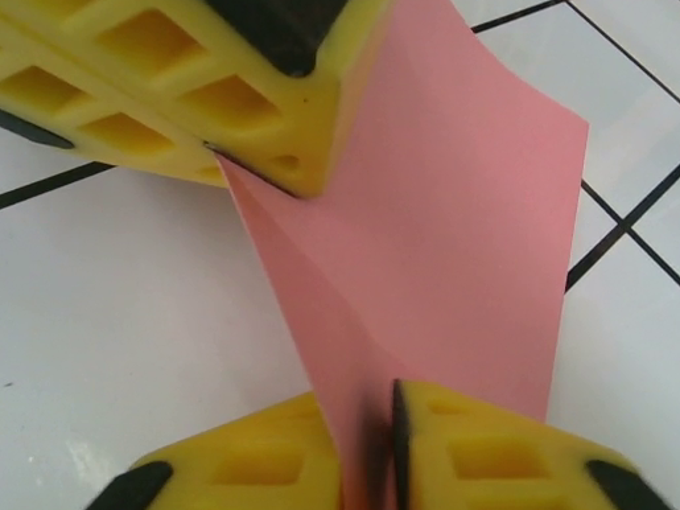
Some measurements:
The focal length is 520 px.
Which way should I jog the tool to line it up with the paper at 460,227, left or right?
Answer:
Relative to my fingers, the paper at 460,227 is on my right.
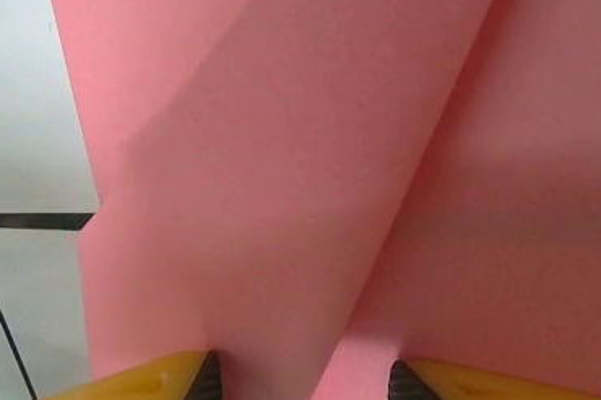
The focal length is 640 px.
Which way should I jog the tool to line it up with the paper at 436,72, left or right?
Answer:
Relative to my fingers, the paper at 436,72 is on my right.
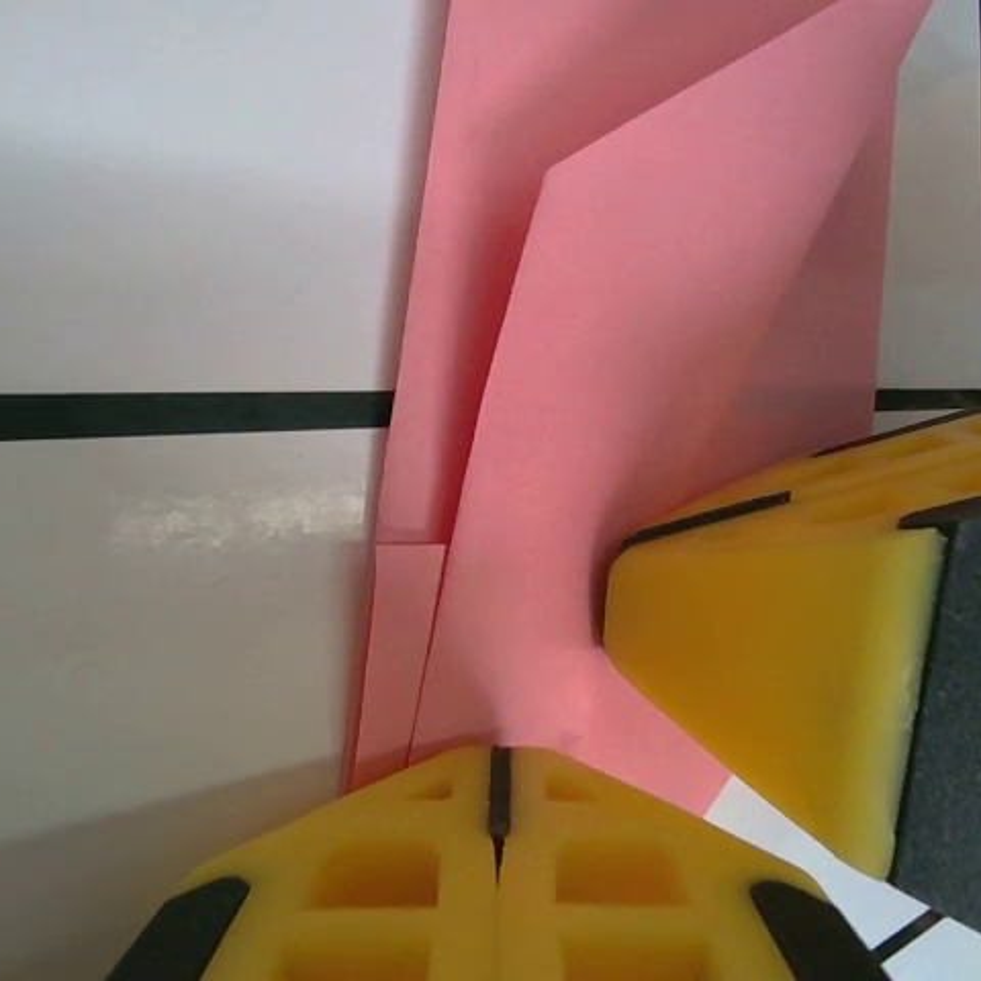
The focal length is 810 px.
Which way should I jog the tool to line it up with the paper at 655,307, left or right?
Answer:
Relative to my fingers, the paper at 655,307 is on my right.
